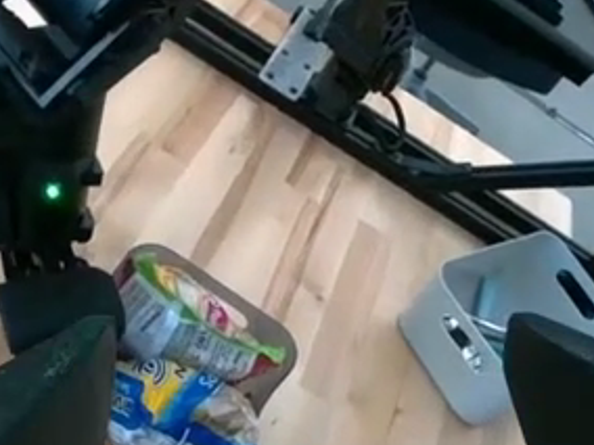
[request] Is distance camera to pixel (586, 34) smaller than 68 cm?
[reply] no
[request] I want the depth gap: how far behind pixel (385, 349) is pixel (431, 130)?
[reply] Compared with pixel (385, 349), pixel (431, 130) is farther from the lens by 23.5 cm.
[request] Give the depth of pixel (193, 80) relative to the camera.
[reply] The distance between the camera and pixel (193, 80) comes out to 71.7 cm.
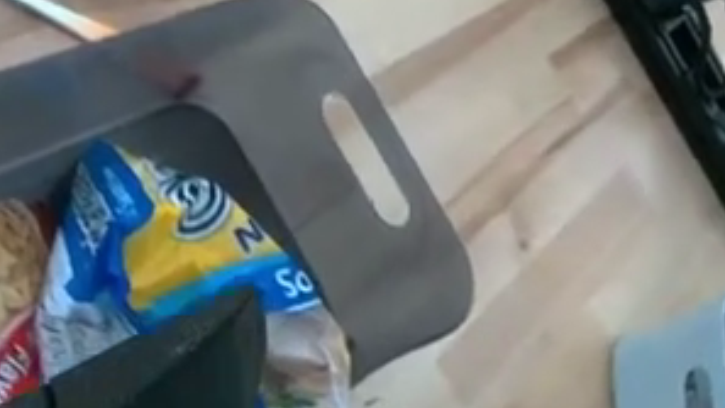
[request] Is distance camera to pixel (281, 101) smaller than 20 cm?
[reply] no
[request] I want the depth gap: how far behind pixel (416, 216) is pixel (262, 199)?
[reply] Compared with pixel (416, 216), pixel (262, 199) is farther from the lens by 4.8 cm.
[request] Give the depth of pixel (162, 311) relative to the camera.
[reply] The distance between the camera and pixel (162, 311) comes out to 20.1 cm.
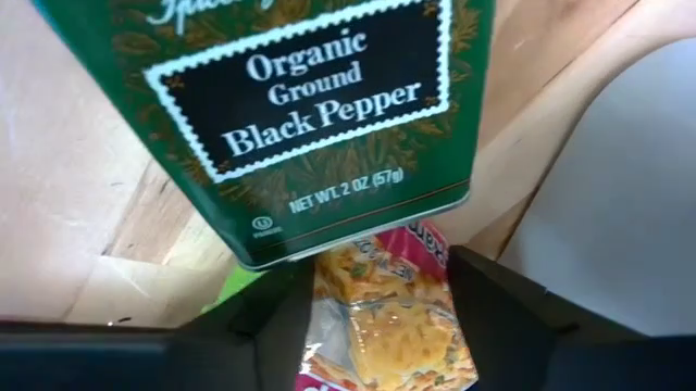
[request] Is distance camera to pixel (510, 146) smaller than 7.5 cm?
[reply] no
[request] I want the depth gap: how far behind pixel (241, 223) is pixel (451, 241)?
[reply] Compared with pixel (241, 223), pixel (451, 241) is farther from the lens by 9.0 cm.
[request] Give the depth of pixel (29, 124) relative to the camera.
[reply] The distance between the camera and pixel (29, 124) comes out to 7.5 cm.
